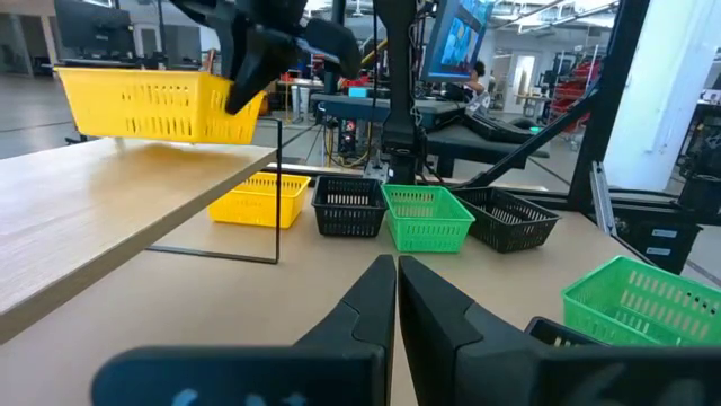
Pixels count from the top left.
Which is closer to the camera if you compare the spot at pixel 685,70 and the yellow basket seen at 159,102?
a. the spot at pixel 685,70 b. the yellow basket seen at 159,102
b
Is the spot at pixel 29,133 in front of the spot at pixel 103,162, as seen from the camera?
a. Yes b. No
b
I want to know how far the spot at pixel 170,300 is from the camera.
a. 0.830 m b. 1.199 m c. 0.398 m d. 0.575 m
c
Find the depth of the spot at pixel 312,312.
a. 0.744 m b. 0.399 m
b
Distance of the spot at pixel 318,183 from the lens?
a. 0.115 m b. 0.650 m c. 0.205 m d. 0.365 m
b
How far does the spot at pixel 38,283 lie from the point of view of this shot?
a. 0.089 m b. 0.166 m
b
